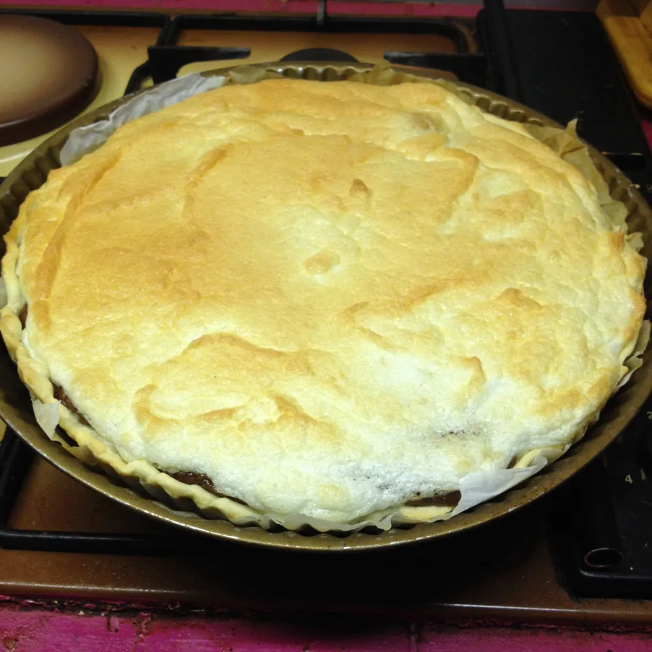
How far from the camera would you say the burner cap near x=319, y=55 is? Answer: Approximately 627 millimeters.
